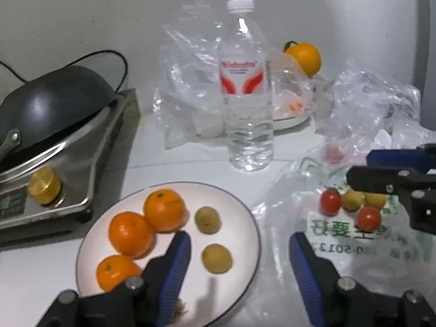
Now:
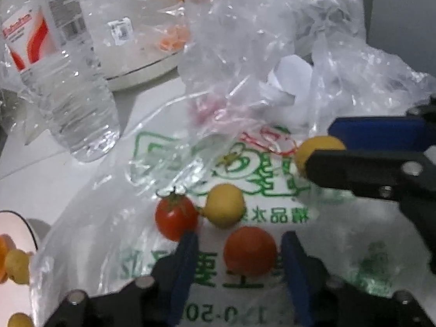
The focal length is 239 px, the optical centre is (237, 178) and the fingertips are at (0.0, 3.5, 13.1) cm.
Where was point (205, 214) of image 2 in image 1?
[343, 204]
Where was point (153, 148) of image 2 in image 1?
[310, 167]
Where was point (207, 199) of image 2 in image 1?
[345, 196]
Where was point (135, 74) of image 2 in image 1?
[278, 122]
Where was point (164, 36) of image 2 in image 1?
[297, 101]
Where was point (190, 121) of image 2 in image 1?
[328, 156]
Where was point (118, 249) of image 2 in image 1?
[292, 217]
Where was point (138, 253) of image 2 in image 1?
[303, 220]
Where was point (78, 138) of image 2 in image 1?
[242, 153]
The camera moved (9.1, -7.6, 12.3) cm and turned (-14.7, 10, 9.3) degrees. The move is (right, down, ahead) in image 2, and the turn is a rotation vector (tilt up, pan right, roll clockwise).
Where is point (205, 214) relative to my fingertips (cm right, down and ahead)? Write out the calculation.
In image 1: (343, 204)
Lens distortion: too large to triangulate
Depth by eye ≈ 13.9 cm
Right of the camera = (x − centre x) × depth / focal length = (205 − 237) × 13.9 / 239 = -1.9 cm
Down from the camera = (y − centre y) × depth / focal length = (214 − 178) × 13.9 / 239 = 2.1 cm
From the fingertips = (right, down, depth) − fingertips = (-1.9, 2.1, 13.9) − (0.0, 3.5, 13.1) = (-1.9, -1.4, 0.8) cm
Is that point where the fingertips would close? maybe
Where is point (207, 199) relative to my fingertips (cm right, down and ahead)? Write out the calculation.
In image 1: (345, 196)
Lens distortion: too large to triangulate
Depth by eye ≈ 13.7 cm
Right of the camera = (x − centre x) × depth / focal length = (207 − 237) × 13.7 / 239 = -1.7 cm
Down from the camera = (y − centre y) × depth / focal length = (199 − 178) × 13.7 / 239 = 1.2 cm
From the fingertips = (right, down, depth) − fingertips = (-1.7, 1.2, 13.7) − (0.0, 3.5, 13.1) = (-1.7, -2.3, 0.6) cm
Is that point where the fingertips would close? no
